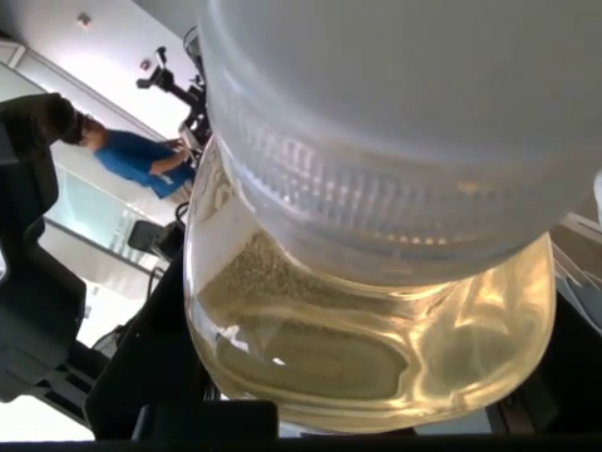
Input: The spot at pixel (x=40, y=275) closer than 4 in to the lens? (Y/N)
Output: N
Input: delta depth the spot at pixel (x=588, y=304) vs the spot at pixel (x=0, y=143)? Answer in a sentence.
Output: From the viewpoint, the spot at pixel (x=588, y=304) is farther than the spot at pixel (x=0, y=143) by approximately 35.4 in.
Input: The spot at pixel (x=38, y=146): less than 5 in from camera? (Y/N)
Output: N
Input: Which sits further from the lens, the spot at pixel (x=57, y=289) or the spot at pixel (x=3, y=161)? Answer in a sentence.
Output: Between the spot at pixel (x=3, y=161) and the spot at pixel (x=57, y=289), the greater distance from the camera belongs to the spot at pixel (x=57, y=289).
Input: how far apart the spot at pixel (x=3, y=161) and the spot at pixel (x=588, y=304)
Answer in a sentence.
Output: As the crow flies, the spot at pixel (x=3, y=161) to the spot at pixel (x=588, y=304) is 51.8 in.
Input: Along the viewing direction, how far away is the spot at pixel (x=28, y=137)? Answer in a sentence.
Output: The scene depth at the spot at pixel (x=28, y=137) is 8.4 in.
